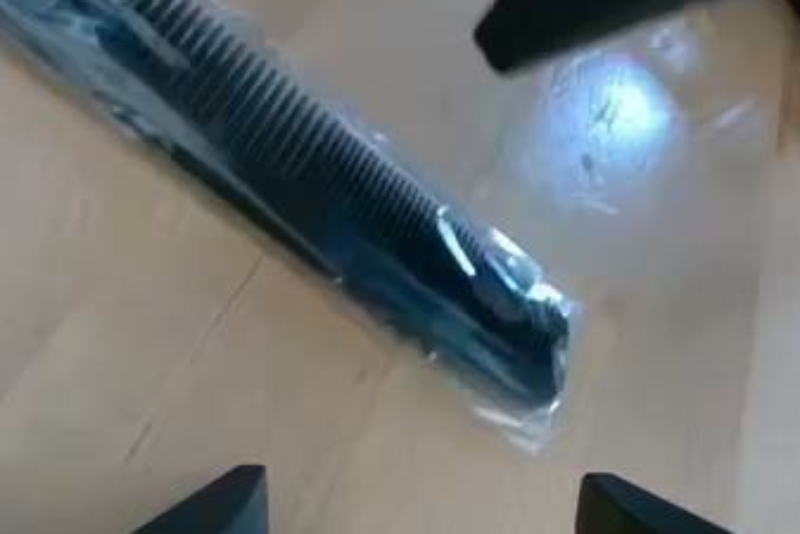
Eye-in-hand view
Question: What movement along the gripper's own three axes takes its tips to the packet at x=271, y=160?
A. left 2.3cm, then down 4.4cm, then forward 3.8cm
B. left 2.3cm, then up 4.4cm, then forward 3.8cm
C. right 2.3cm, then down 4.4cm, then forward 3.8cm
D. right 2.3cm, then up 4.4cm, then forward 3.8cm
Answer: B

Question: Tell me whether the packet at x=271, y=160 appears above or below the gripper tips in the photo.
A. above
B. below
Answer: A

